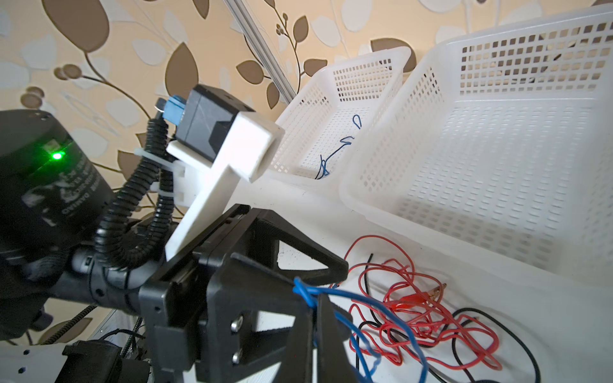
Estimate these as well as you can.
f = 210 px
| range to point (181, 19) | 57.0 centimetres |
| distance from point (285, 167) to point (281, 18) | 40.2 centimetres |
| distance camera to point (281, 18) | 60.3 centimetres |
